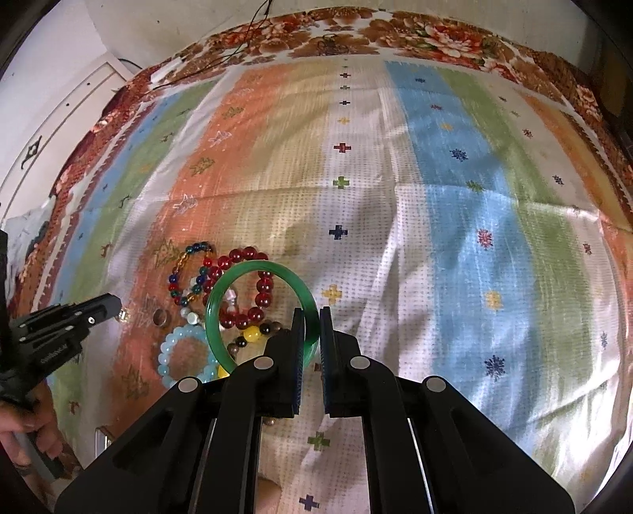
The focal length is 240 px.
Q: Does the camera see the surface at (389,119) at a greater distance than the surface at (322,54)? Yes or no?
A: No
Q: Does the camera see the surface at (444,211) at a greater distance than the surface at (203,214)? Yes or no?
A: No
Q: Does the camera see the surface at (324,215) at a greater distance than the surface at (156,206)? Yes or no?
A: No
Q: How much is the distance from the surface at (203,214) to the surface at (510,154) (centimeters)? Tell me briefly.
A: Straight line: 40.4 cm.
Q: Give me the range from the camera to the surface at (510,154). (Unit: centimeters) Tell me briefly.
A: Roughly 22.9 cm.
